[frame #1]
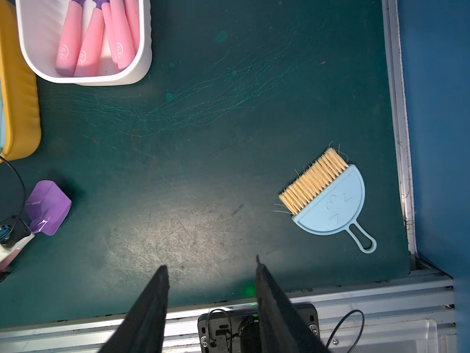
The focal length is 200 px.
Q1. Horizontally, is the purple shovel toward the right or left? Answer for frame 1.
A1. left

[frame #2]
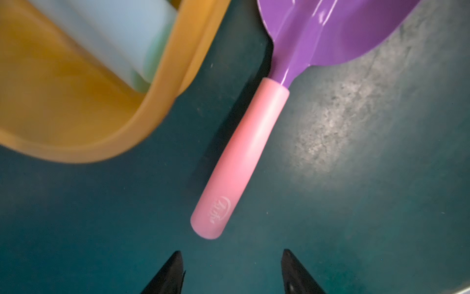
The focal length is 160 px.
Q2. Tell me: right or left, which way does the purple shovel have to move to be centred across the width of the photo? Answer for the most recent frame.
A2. left

